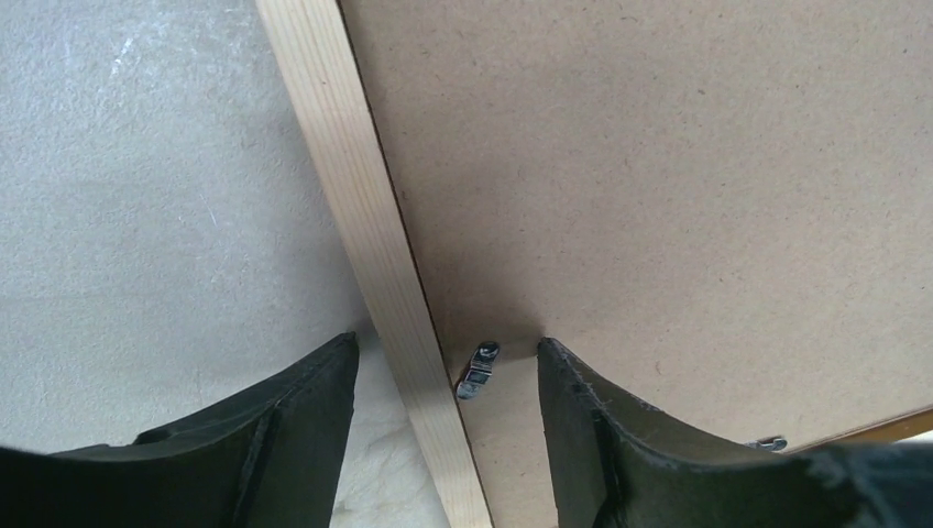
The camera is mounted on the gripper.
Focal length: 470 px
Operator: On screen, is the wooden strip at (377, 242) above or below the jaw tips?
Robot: In the photo, the wooden strip at (377, 242) is above the jaw tips.
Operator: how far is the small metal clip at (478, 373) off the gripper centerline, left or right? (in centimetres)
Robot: Roughly 0.9 centimeters right.
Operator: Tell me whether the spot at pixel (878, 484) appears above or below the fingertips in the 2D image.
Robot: In the 2D image, the spot at pixel (878, 484) is below the fingertips.
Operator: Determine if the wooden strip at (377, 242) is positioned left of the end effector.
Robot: Yes
